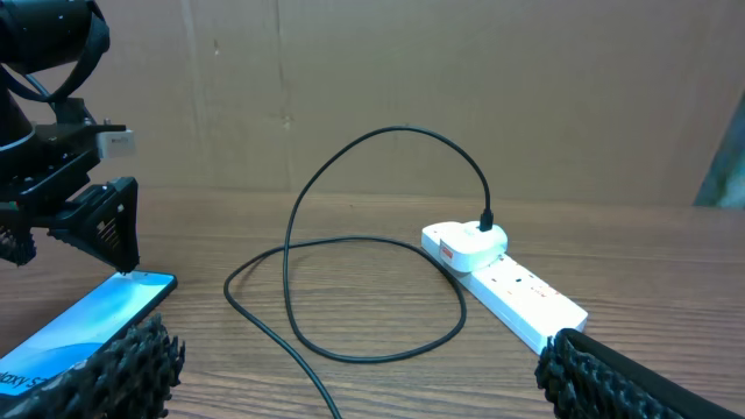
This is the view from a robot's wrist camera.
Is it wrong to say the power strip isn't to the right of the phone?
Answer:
yes
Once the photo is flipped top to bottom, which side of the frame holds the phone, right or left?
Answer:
left
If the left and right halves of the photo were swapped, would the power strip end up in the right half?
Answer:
no
